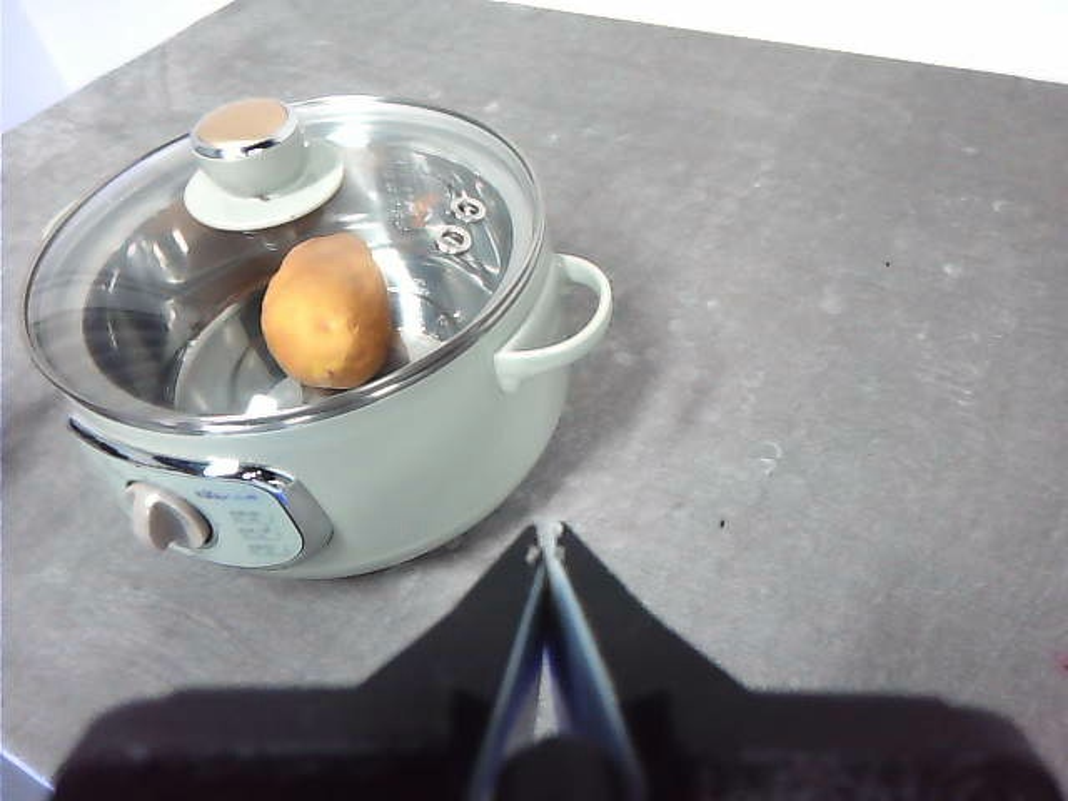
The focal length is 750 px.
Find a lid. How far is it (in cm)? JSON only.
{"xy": [142, 296], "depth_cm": 39.9}
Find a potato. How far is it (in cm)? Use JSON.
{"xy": [324, 317], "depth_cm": 37.3}
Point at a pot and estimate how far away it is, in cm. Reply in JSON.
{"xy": [246, 468], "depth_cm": 29.5}
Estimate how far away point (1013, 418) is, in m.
0.416
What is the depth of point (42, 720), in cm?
35.1
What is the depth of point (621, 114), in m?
0.661
